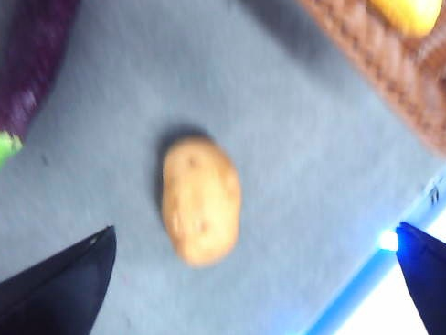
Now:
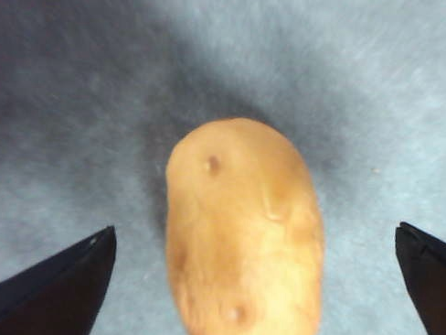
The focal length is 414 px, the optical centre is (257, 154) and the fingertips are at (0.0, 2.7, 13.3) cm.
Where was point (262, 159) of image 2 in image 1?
[215, 160]
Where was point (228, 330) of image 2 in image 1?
[197, 234]
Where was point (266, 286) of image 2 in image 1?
[214, 214]
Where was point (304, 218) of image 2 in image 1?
[232, 186]
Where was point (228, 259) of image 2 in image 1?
[198, 202]
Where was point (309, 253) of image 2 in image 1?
[234, 202]
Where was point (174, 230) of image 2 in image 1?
[170, 193]
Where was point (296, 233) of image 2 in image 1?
[229, 193]
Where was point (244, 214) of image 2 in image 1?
[206, 183]
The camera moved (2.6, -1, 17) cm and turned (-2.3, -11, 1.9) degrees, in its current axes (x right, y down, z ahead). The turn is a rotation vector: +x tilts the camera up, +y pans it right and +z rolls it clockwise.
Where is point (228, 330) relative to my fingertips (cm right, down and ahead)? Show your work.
Match in image 1: (197, 234)
Lens distortion: small
Without the rotation = (197, 234) rotated by (2.3, 11, -1.9) degrees = (279, 217)
Disparity in y = 217 - 330 = -113 px
Pixels from centre = 217 - 154 = 63 px
Depth = (focal length × move down - pixels from centre × move ahead) / disparity = (414 × (-1) - 63 × 17) / (-113) = (-414 - 1071) / (-113) = -1485 / (-113) = 13.1 cm
Right of the camera = (x - centre x) × depth / focal length = (228 - 257) × 13.1 / 414 = -0.9 cm
Down from the camera = (y - centre y) × depth / focal length = (330 - 154) × 13.1 / 414 = 5.6 cm
Offset = (right, down, depth) - fingertips = (-0.9, 5.6, 13.1) - (0.0, 2.7, 13.3) = (-0.9, 2.9, -0.2) cm
Between the fingers? no
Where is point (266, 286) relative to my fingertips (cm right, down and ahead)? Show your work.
Match in image 1: (214, 214)
Lens distortion: small
Without the rotation = (214, 214) rotated by (2.3, 11, -1.9) degrees = (295, 197)
Disparity in y = 197 - 286 = -89 px
Pixels from centre = 197 - 154 = 43 px
Depth = (focal length × move down - pixels from centre × move ahead) / disparity = (414 × (-1) - 43 × 17) / (-89) = (-414 - 731) / (-89) = -1145 / (-89) = 12.9 cm
Right of the camera = (x - centre x) × depth / focal length = (266 - 257) × 12.9 / 414 = 0.3 cm
Down from the camera = (y - centre y) × depth / focal length = (286 - 154) × 12.9 / 414 = 4.1 cm
Offset = (right, down, depth) - fingertips = (0.3, 4.1, 12.9) - (0.0, 2.7, 13.3) = (0.3, 1.4, -0.4) cm
Between the fingers? maybe
